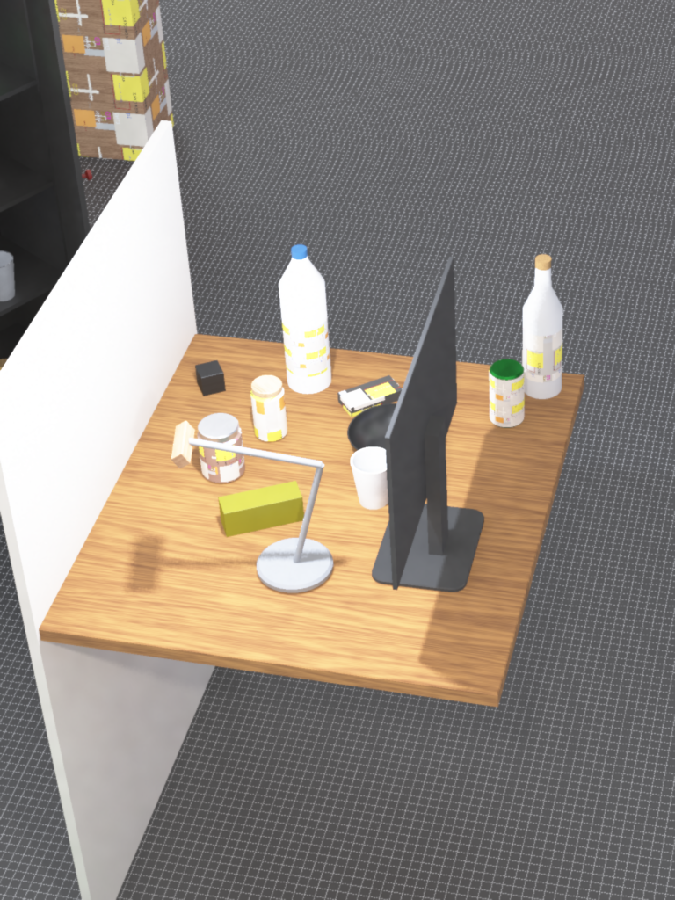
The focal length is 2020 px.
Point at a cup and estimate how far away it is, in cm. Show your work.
Pixel: (370, 477)
Endpoints: (367, 447), (370, 509)
Apparent size = √((370 − 367)² + (509 − 447)²) = 62 px
True size ≈ 11.3 cm
Depth = focal length × true size / apparent size = 2020 × 11.3 / 62 = 368.2 cm
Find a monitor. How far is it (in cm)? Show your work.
Pixel: (425, 467)
Endpoints: (423, 588), (454, 280)
Apparent size = √((454 − 423)² + (588 − 280)²) = 310 px
True size ≈ 54.6 cm
Depth = focal length × true size / apparent size = 2020 × 54.6 / 310 = 355.8 cm
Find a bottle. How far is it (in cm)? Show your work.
Pixel: (305, 324)
Endpoints: (282, 320), (326, 317)
Apparent size = √((326 − 282)² + (320 − 317)²) = 44 px
True size ≈ 8.5 cm
Depth = focal length × true size / apparent size = 2020 × 8.5 / 44 = 390.2 cm
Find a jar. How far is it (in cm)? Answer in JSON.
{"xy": [218, 460], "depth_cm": 375.2}
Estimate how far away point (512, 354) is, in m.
5.486
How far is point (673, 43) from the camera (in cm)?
682.4
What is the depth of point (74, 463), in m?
3.586
